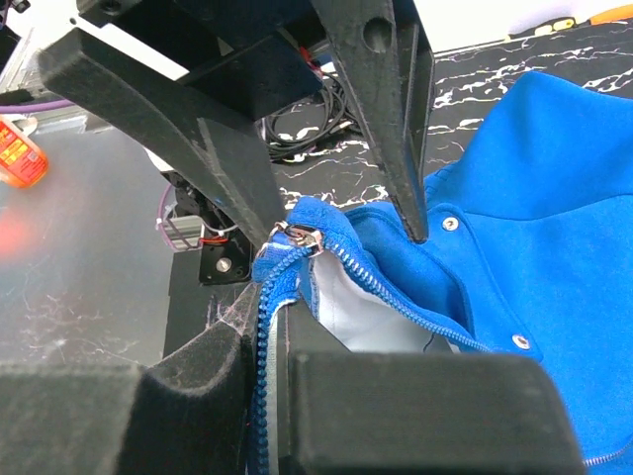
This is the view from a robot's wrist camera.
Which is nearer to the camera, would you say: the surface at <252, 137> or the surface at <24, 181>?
The surface at <252, 137>.
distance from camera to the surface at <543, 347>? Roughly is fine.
36 cm.
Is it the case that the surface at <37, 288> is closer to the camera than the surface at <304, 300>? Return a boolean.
False
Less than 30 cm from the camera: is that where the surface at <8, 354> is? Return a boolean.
False
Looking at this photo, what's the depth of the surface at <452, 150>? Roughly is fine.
58 cm.
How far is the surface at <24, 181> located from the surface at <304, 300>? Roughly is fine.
77 cm.
